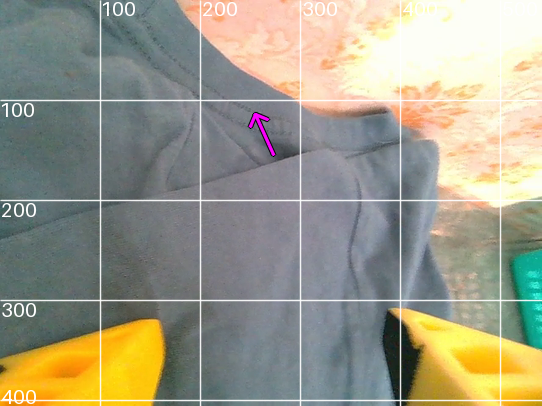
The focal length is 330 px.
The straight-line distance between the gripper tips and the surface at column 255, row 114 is 0.088m.
